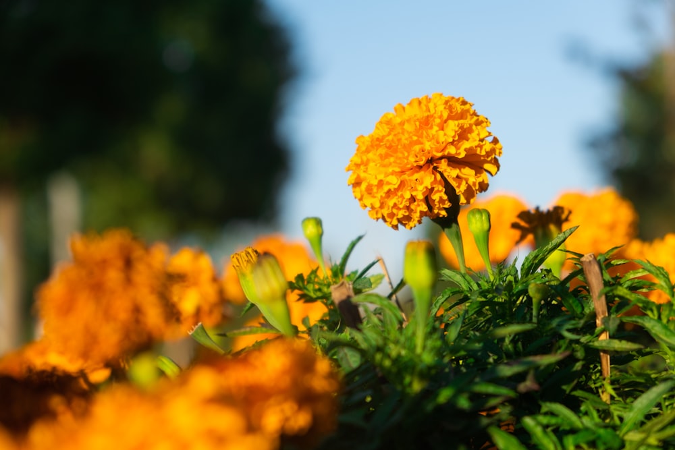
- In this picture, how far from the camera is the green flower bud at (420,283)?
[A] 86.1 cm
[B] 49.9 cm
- B
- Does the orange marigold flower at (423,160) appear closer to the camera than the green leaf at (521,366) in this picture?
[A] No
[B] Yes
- A
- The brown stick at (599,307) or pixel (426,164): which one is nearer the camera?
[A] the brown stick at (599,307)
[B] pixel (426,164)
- A
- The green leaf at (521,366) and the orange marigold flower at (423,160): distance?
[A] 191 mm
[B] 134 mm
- A
